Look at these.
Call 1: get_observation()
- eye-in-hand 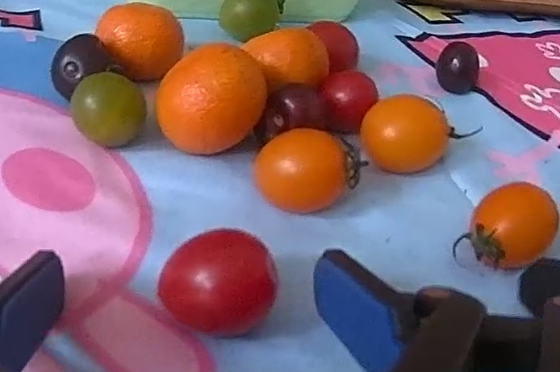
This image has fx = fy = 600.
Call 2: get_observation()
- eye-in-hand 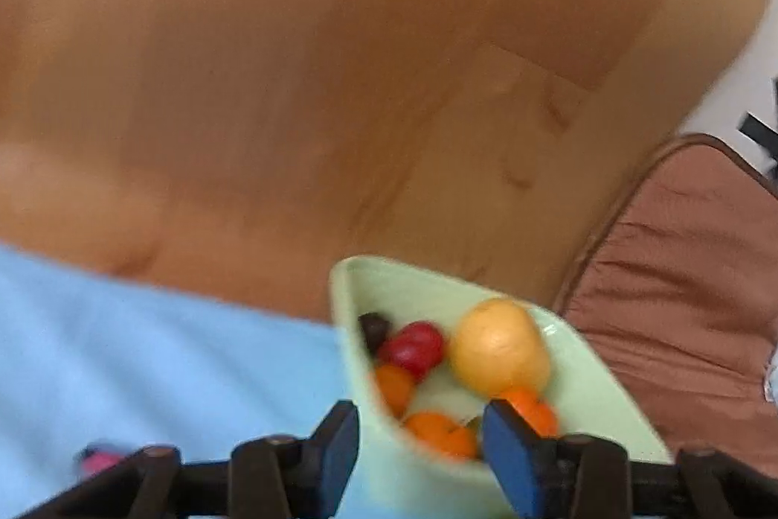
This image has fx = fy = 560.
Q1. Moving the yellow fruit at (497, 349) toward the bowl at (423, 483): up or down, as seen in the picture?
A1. down

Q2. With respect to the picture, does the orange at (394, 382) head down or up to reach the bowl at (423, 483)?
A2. down

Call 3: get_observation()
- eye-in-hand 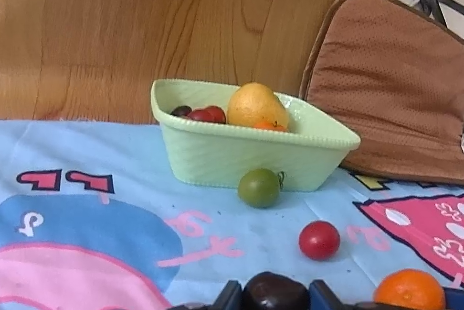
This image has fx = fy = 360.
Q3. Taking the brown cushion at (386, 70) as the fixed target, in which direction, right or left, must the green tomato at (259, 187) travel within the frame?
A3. right

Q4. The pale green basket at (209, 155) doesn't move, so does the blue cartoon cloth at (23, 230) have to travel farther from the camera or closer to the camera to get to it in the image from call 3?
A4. farther

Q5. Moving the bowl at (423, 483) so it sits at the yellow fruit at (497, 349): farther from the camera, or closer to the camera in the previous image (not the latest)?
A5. farther

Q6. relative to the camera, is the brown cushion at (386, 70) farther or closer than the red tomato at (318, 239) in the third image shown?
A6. farther

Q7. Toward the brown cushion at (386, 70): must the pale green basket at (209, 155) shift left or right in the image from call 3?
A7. right

